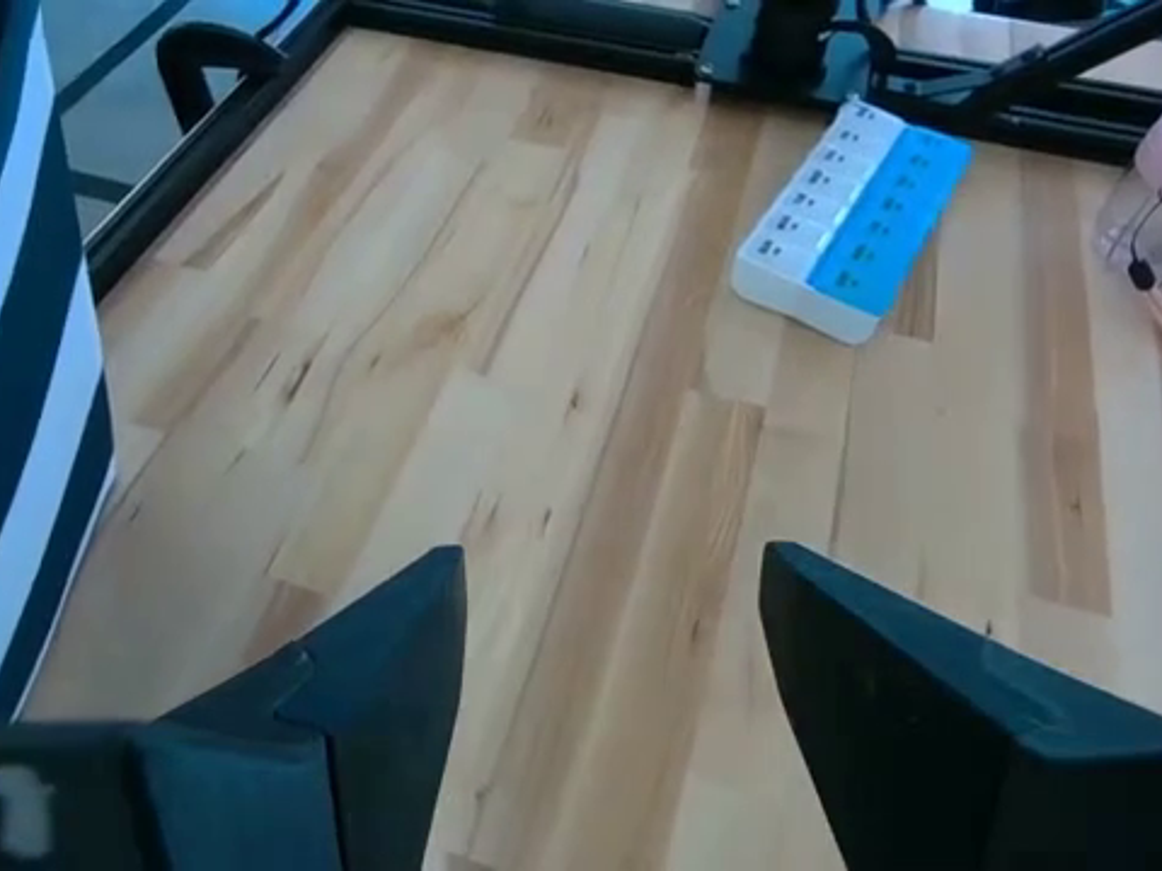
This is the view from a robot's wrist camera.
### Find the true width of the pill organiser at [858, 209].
about 9.2 cm

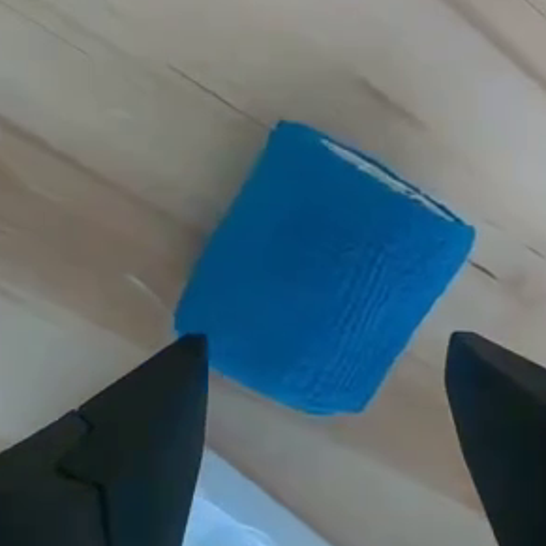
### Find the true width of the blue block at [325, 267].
about 4.8 cm

